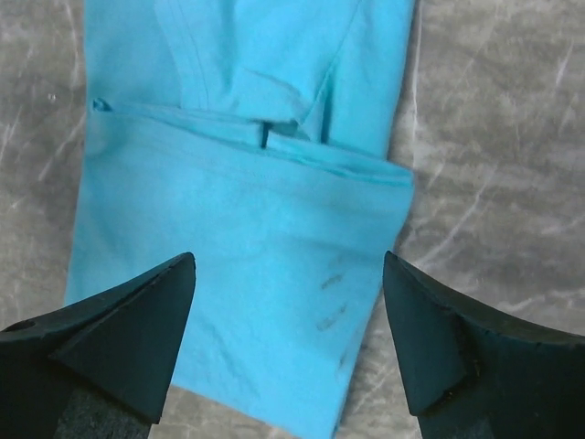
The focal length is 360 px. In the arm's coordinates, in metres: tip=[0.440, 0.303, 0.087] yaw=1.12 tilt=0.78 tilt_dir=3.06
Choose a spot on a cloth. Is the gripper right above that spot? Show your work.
Cloth: pixel (240, 114)
Going straight down, the gripper lands at: (326, 234)
Error right in the image: about -0.046 m
Error up in the image: about 0.065 m
Image right, in the arm's axes = (cos(yaw), sin(yaw)) = (cos(1.12), sin(1.12)) = (0.436, 0.900)
Image up, in the arm's axes = (-sin(yaw), cos(yaw)) = (-0.900, 0.436)
Move = error right * image right + error up * image up = -0.046 * (0.436, 0.900) + 0.065 * (-0.900, 0.436) = (-0.079, -0.013) m
Target = tip + move = (0.440, 0.303) + (-0.079, -0.013) = (0.361, 0.290) m
Distance to move = sqrt((-0.079)^2 + (-0.013)^2) = 0.080 m
Lined up (within 0.02 m)? 0.080 >= 0.02, so no
